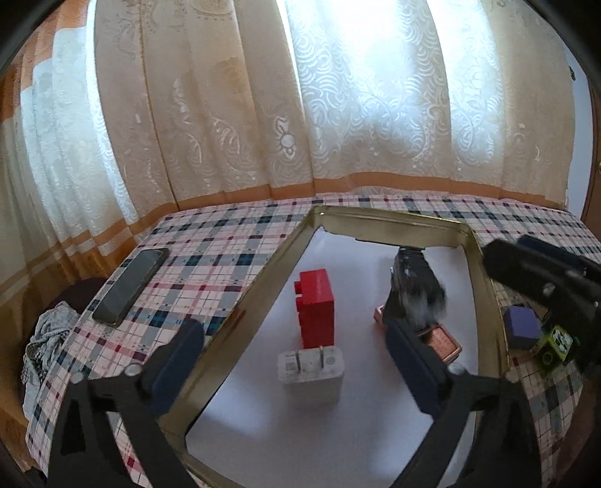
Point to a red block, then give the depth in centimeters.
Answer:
[315,304], 13.5 centimeters

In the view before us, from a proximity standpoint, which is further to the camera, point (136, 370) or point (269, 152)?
point (269, 152)

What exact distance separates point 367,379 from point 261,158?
0.39 m

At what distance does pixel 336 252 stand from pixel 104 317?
32.0cm

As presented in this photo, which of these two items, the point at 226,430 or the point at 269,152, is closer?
the point at 226,430

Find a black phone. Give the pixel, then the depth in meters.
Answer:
(131, 285), 0.270 meters

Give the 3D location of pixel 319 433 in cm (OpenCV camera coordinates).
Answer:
(1.7, 11.6, 11.7)

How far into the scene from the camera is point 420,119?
299 mm

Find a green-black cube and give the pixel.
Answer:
[555, 345]

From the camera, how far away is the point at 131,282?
275mm

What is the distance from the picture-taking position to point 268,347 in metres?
0.18

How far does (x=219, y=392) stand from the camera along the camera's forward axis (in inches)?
5.66

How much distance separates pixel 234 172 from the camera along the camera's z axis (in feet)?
1.38

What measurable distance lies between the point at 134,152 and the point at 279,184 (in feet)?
1.08

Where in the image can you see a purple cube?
[520, 326]

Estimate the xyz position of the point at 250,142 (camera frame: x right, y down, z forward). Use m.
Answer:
(-0.079, -0.210, 0.380)

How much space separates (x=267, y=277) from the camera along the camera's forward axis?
0.20 meters

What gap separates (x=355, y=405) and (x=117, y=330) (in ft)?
0.90

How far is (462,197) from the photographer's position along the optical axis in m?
0.36

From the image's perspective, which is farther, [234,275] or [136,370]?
[234,275]

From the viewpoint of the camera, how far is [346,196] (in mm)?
406

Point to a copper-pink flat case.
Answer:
(443, 344)

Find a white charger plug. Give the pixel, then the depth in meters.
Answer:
(311, 371), 0.113 meters
